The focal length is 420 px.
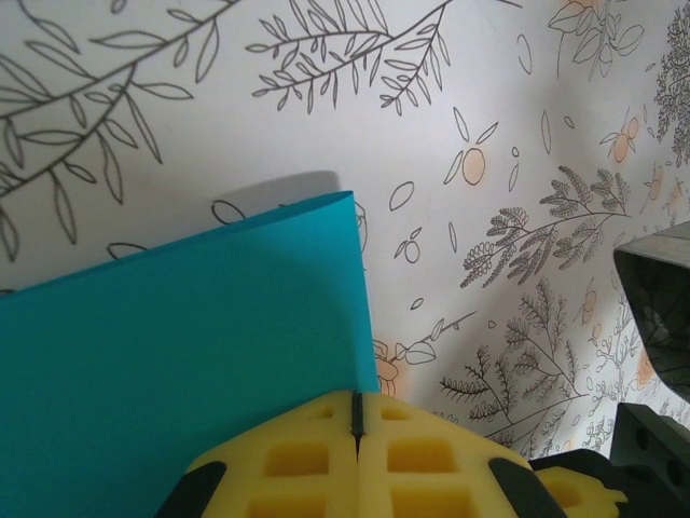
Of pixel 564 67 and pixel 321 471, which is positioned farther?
pixel 564 67

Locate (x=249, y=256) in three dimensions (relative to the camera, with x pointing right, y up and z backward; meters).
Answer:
(-0.017, 0.001, -0.070)

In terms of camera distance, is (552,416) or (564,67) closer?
(564,67)

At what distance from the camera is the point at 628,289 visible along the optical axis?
4.51 inches

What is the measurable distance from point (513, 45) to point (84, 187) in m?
0.103

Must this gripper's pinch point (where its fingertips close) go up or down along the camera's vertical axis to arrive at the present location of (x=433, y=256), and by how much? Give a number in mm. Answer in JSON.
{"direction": "up", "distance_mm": 35}

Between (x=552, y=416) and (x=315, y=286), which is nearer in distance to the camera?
(x=315, y=286)

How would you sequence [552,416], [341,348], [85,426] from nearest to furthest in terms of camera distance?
[85,426], [341,348], [552,416]

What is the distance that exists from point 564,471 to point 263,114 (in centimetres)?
12.0

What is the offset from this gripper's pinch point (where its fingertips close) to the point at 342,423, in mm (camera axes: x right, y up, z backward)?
(-3, 5, 18)

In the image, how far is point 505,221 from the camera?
0.119 metres

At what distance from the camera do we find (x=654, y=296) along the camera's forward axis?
4.16 inches

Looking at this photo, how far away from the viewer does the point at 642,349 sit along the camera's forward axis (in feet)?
0.734

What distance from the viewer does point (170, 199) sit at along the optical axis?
0.208ft

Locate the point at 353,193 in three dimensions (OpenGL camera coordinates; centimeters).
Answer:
(0.1, 1.3, -8.0)

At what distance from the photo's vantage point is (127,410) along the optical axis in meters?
0.064

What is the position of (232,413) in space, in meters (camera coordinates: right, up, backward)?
(-0.021, -0.028, -0.076)

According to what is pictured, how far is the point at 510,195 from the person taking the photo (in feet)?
0.388

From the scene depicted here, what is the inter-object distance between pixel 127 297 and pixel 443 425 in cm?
5.6

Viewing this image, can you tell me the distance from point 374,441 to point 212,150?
54 millimetres

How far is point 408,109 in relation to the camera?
3.50 inches

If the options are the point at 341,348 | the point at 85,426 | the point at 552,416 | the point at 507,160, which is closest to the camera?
the point at 85,426

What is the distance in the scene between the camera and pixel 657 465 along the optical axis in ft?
0.392

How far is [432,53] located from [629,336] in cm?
18.8

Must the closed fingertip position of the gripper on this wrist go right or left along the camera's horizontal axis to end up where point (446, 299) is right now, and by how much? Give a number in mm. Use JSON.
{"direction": "right", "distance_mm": 24}

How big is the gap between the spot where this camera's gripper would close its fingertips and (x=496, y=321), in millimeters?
57
